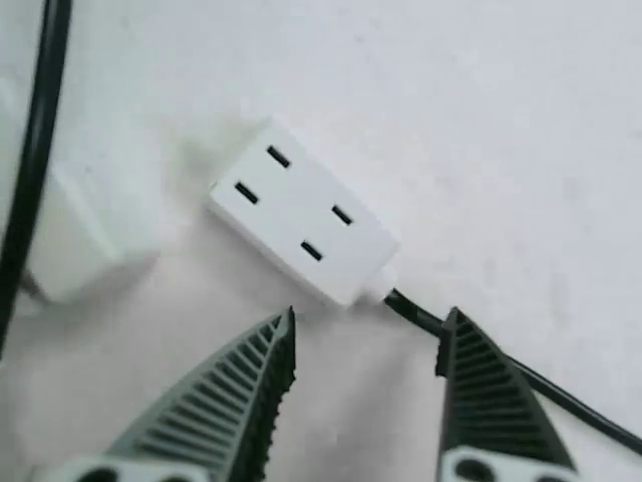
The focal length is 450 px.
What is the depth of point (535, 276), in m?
0.15
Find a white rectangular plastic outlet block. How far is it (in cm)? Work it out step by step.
Pixel: (301, 227)
Endpoints: (234, 157), (384, 298)
Apparent span = √((384 - 234)² + (298 - 157)²) = 206 px
Real span ≈ 5.9 cm
Distance from the camera = focal length · real span / apparent span = 450 · 5.9 / 206 = 12.9 cm
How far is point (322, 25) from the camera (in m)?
0.14
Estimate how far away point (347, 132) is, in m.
0.14
